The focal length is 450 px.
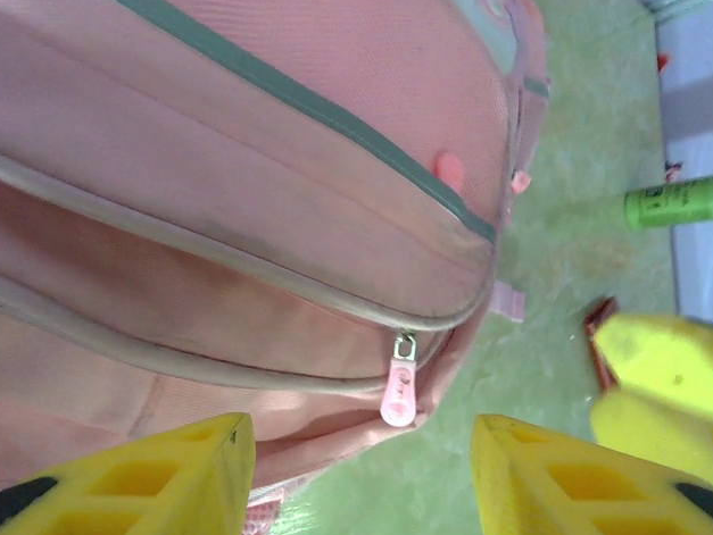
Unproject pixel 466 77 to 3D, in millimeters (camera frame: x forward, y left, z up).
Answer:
(201, -50, 86)

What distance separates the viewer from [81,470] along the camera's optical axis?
67 mm

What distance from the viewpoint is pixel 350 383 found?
0.160 meters

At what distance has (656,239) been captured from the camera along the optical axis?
0.593 m

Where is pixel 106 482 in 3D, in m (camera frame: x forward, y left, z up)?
(0.067, 0.038, -0.032)

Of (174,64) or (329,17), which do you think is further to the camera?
(329,17)

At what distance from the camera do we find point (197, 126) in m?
0.118

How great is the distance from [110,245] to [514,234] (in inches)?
13.99

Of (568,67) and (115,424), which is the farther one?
(568,67)

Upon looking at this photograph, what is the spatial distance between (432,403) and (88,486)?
0.166 m

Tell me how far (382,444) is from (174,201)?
23.1 cm

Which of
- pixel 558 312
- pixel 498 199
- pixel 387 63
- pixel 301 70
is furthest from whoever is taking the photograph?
pixel 558 312

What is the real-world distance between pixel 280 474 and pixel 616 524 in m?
0.132

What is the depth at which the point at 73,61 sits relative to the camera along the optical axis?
0.332 feet

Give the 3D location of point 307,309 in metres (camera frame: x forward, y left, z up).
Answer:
(0.146, 0.016, -0.014)

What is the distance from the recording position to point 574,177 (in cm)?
47.5

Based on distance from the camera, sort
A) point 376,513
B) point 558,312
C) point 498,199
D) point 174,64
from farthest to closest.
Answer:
point 558,312 → point 376,513 → point 498,199 → point 174,64

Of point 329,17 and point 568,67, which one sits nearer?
point 329,17

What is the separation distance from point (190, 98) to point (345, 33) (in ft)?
0.225

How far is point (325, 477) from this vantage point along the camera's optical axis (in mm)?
263

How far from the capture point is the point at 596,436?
13.1 cm

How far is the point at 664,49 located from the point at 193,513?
87.7 cm

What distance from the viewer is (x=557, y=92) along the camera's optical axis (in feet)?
1.528
